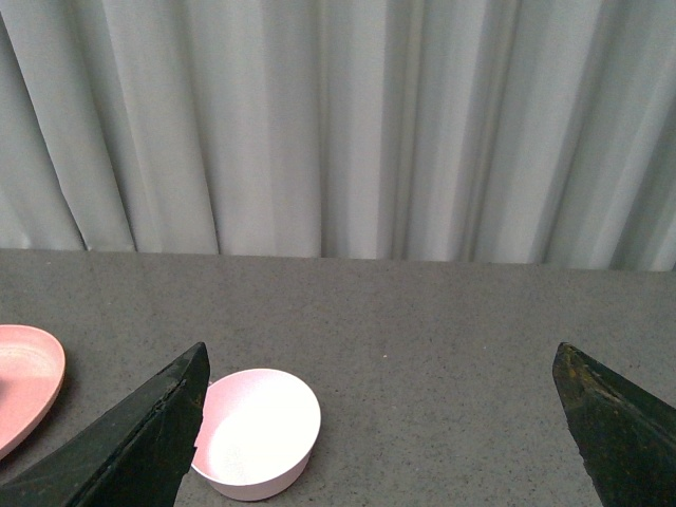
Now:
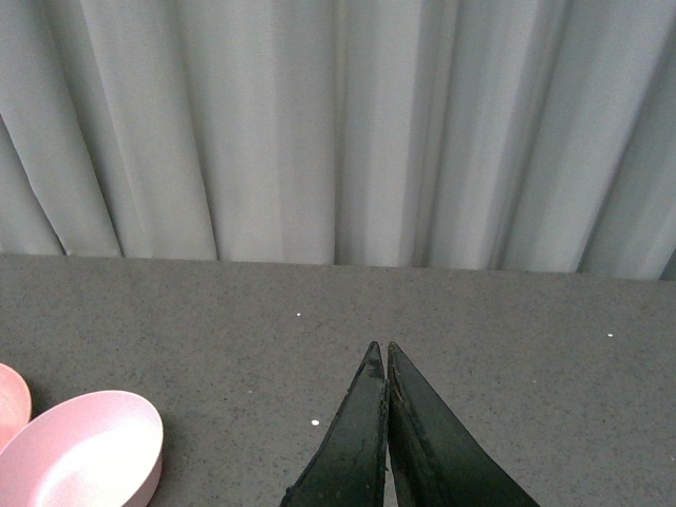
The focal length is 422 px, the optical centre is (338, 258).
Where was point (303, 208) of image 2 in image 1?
[293, 207]
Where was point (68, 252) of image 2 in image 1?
[89, 248]
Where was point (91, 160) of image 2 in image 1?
[111, 166]
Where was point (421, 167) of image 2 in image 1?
[394, 171]
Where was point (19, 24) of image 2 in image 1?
[59, 55]
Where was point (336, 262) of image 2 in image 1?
[323, 255]
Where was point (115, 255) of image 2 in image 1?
[130, 250]
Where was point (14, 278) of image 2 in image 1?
[42, 268]
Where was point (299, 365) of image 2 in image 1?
[286, 335]
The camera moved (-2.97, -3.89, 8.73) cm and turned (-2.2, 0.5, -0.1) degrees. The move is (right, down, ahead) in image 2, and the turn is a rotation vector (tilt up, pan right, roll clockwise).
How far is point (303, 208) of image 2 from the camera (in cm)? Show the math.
Match in image 1: (293, 207)
Lens distortion: small
Without the rotation = (293, 207) rotated by (2.2, -0.5, 0.1) degrees = (289, 190)
Shift in y = 190 - 208 = -18 px
Pixels from centre = 190 - 258 = -68 px
Depth = (focal length * move down - pixels from centre * move ahead) / shift = (422 * (-3.89) - (-68) * 8.73) / (-18) = (-1641.58 - (-593.64)) / (-18) = -1047.94 / (-18) = 58.2 cm
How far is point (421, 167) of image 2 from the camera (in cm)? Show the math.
Match in image 1: (394, 171)
Lens distortion: small
Without the rotation = (394, 171) rotated by (2.2, -0.5, 0.1) degrees = (391, 154)
Shift in x = 391 - 421 = -30 px
Pixels from centre = 391 - 338 = 53 px
Depth = (focal length * move right - pixels from centre * move ahead) / shift = (422 * (-2.97) - 53 * 8.73) / (-30) = (-1253.34 - 462.69) / (-30) = -1716.03 / (-30) = 57.2 cm
